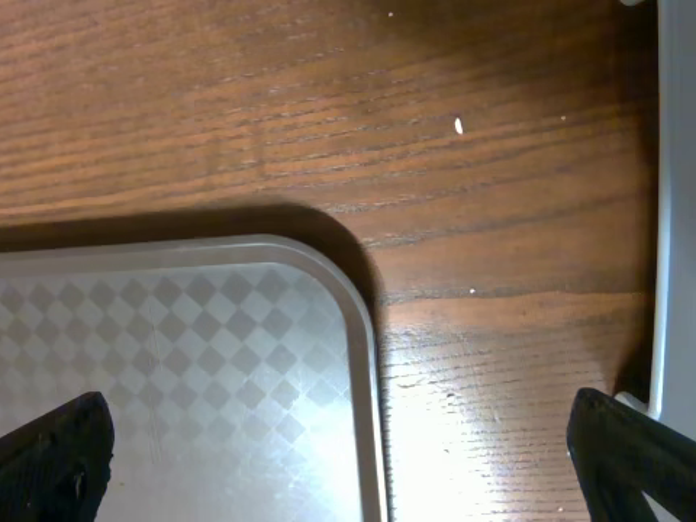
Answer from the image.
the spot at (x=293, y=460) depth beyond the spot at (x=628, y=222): 0.036m
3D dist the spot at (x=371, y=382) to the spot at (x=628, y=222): 0.125m
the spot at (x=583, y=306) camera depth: 0.201m
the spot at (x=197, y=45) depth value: 0.203m
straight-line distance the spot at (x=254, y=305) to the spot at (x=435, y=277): 0.083m
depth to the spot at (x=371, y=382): 0.211m
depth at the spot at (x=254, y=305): 0.217m
